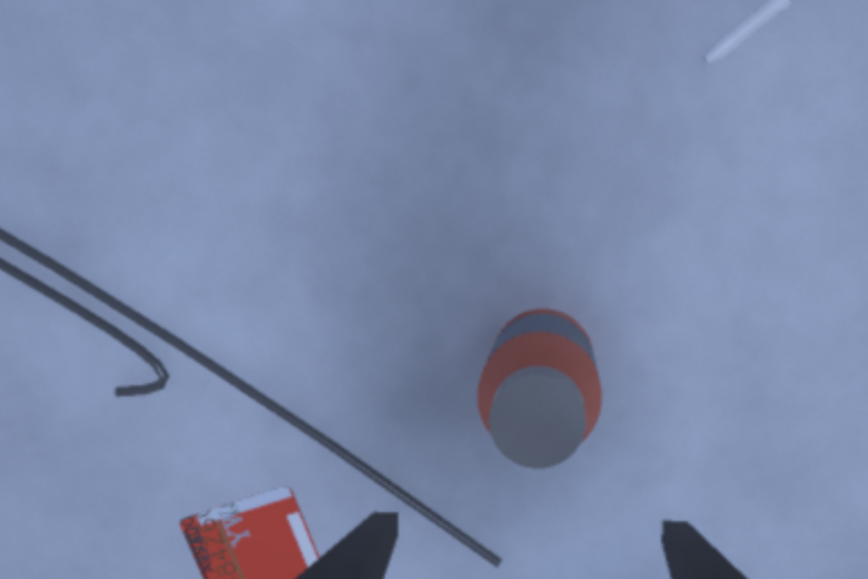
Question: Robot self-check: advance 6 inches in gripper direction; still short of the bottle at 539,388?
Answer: No

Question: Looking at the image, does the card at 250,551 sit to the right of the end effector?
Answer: No

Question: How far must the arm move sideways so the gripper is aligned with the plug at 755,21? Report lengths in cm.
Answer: Best guess: 8.4 centimeters right.

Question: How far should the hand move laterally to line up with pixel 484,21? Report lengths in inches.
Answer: 0.8 inches left, roughly.

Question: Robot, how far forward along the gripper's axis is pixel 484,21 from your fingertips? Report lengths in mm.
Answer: I'd say 177 millimeters.

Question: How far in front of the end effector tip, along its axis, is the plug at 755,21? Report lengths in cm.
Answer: 16.8 centimeters in the pointing direction.

